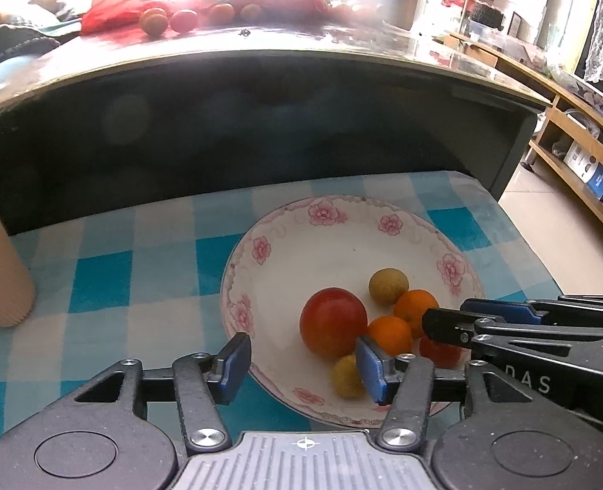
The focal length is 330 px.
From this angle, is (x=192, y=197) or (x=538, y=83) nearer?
(x=192, y=197)

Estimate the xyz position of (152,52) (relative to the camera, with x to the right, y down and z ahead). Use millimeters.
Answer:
(-110, -146, 194)

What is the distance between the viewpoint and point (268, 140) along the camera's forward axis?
0.27 metres

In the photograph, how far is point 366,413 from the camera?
0.16m

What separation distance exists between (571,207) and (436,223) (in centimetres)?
112.3

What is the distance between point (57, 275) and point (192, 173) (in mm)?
151

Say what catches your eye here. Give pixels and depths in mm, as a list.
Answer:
- large red tomato [332, 327]: 176 mm
- yellow-green fruit [388, 286]: 213 mm

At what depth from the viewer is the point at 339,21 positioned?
441 mm

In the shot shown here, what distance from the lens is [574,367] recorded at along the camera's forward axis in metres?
0.07

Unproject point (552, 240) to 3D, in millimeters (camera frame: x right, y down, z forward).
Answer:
(780, -29, 796)

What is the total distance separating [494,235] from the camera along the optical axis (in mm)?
299

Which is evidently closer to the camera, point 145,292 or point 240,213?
point 145,292

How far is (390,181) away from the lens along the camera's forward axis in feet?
1.07

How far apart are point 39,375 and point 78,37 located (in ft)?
2.02

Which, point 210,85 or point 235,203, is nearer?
point 210,85

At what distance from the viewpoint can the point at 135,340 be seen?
0.644 feet

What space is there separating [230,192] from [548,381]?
28.0 centimetres

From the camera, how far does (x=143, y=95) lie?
203 millimetres
